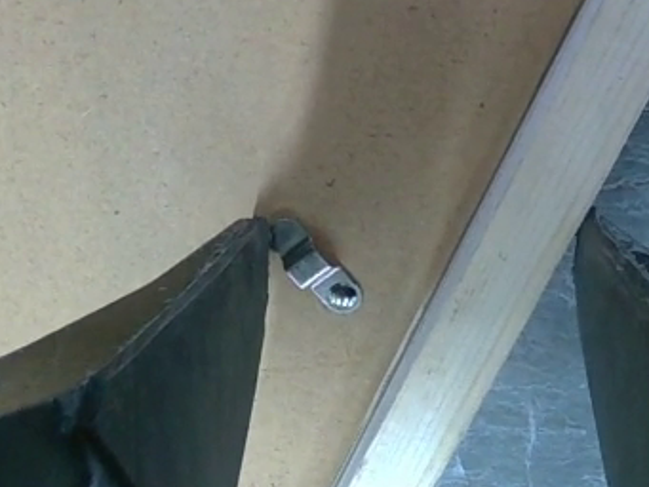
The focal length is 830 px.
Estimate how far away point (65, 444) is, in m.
0.065
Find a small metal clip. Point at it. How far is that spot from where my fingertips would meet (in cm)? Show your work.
Where the fingertips would meet: at (420, 234), depth ≈ 15.0 cm
Small metal clip: at (313, 271), depth ≈ 15.7 cm
Forward = object depth − fingertip depth = 15.7 − 15.0 = 0.7 cm
Right of the fingertips ≈ -2.1 cm
Down from the fingertips ≈ 0.8 cm
Straight-line distance = √(forward² + right² + down²) = √(0.7² + (-2.1)² + 0.8²) = 2.4 cm
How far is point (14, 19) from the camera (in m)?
0.144
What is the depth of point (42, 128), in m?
0.150
